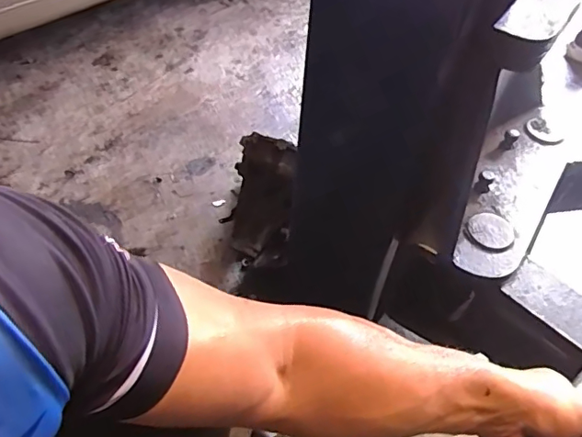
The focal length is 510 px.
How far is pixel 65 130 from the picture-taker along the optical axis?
1.362 metres

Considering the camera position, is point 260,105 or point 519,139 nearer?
point 519,139

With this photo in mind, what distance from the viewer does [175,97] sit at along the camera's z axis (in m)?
1.477

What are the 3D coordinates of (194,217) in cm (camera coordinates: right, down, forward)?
(-22.2, -0.3, 118.7)

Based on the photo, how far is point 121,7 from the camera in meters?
1.787

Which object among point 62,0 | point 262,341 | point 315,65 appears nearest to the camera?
point 262,341

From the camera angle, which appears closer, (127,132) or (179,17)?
(127,132)

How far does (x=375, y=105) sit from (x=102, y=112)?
976 mm

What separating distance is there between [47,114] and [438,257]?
1.192 metres

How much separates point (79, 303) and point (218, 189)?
3.354 feet

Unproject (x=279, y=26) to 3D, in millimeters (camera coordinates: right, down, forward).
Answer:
(-39, -690, 1826)

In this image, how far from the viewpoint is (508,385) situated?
1.496 feet

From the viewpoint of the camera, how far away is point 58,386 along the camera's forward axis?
0.241 m

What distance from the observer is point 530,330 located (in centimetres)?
61.3

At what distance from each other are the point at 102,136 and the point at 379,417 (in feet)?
3.763

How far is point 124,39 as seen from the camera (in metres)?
1.634

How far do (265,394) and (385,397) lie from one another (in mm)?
101

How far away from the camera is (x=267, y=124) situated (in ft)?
4.714

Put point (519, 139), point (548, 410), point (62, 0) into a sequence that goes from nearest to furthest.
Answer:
point (548, 410)
point (519, 139)
point (62, 0)

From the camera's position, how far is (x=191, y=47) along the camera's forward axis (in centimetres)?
165.4

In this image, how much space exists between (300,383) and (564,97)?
1.729 metres

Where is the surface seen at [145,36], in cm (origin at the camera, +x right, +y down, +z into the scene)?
(-46.9, -59.0, 165.2)

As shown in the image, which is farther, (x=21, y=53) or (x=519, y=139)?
(x=21, y=53)
